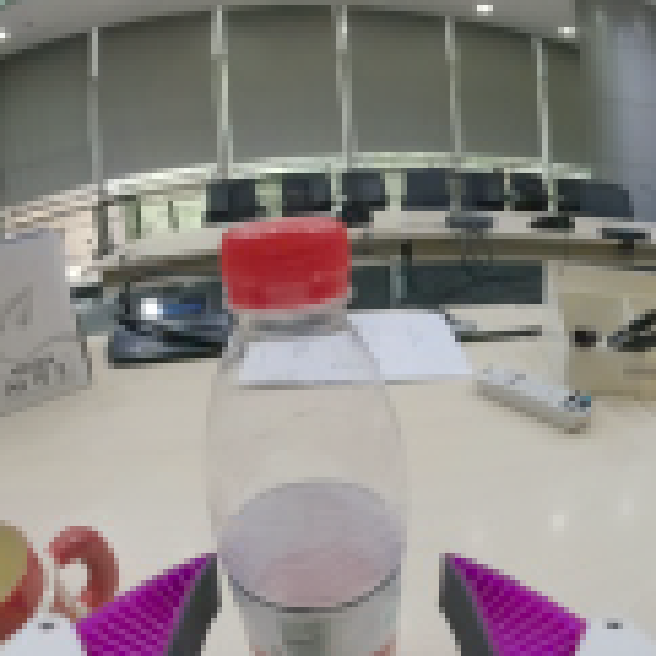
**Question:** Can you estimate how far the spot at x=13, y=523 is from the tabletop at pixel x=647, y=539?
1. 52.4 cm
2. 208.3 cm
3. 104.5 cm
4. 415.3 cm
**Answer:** 1

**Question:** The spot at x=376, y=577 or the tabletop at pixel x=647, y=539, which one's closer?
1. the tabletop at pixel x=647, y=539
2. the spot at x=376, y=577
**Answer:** 2

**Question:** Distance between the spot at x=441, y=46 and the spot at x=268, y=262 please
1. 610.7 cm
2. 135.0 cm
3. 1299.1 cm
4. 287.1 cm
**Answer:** 1

